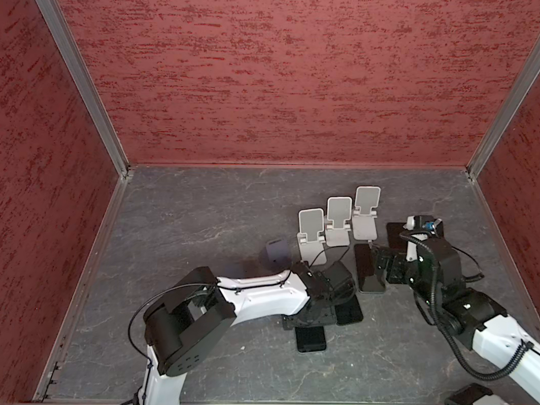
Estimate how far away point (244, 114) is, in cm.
110.0
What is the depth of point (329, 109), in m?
1.080
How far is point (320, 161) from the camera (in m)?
1.254
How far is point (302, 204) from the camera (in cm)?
114.2
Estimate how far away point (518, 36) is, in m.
0.922
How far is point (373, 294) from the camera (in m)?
0.948
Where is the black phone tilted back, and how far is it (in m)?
(355, 313), 0.904 m
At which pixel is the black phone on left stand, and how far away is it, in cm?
(361, 270), 98.0 cm
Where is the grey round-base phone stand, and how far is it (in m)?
(277, 251), 0.955 m
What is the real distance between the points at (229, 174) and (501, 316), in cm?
87.5
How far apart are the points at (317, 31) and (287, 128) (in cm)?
31.0
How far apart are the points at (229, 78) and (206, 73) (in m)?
0.060
